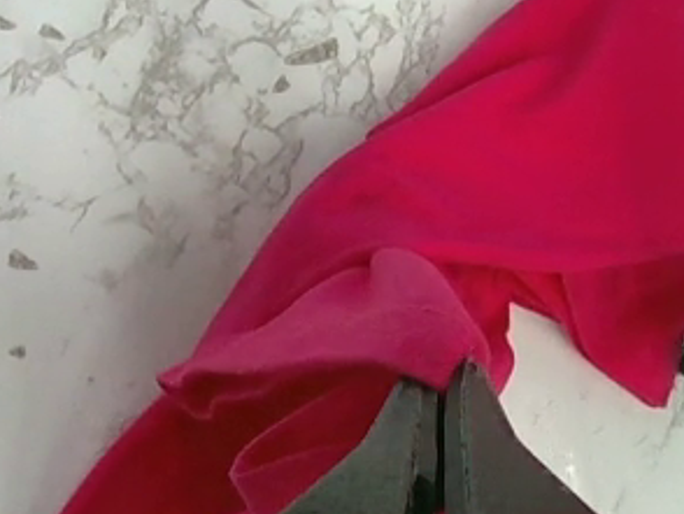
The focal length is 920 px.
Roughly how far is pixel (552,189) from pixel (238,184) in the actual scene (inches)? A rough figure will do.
5

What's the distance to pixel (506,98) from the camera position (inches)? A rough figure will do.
15

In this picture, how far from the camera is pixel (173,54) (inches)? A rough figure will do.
15

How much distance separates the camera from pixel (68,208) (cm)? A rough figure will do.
36

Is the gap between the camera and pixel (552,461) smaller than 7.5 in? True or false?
False.

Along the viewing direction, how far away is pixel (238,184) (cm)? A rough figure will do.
39

